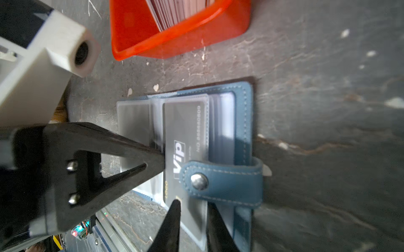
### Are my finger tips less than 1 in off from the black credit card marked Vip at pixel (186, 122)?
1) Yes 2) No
2)

